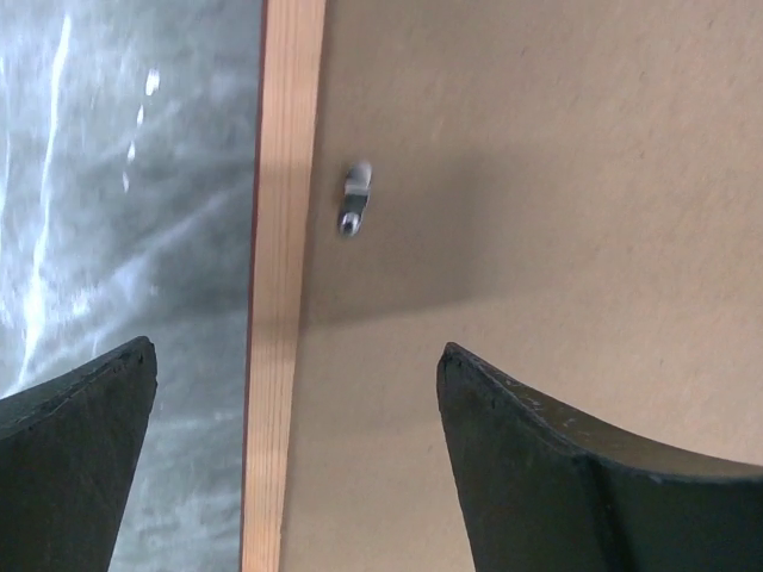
> How big is the sideways gap from the hand to the small metal turn clip, and which way?
18 mm right.
> How far ahead of the fingertips is the small metal turn clip, measured along the gripper's pointing direction?
Approx. 46 mm.
